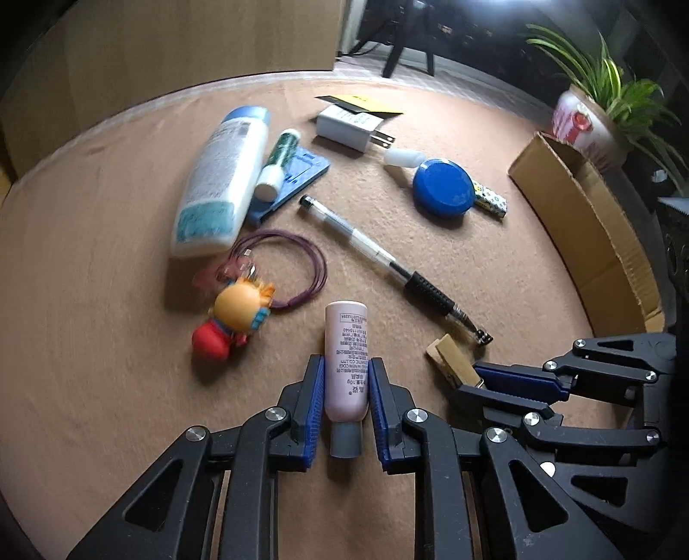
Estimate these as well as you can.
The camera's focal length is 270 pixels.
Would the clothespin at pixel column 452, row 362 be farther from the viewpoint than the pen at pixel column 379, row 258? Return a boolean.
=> False
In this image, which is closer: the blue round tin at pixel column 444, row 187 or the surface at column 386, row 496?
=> The surface at column 386, row 496
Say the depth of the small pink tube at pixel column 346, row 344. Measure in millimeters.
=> About 113 millimeters
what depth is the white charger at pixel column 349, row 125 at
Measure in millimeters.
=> About 179 millimeters
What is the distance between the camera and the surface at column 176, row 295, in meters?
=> About 0.128 meters
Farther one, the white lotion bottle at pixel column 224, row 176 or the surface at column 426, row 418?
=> The white lotion bottle at pixel column 224, row 176
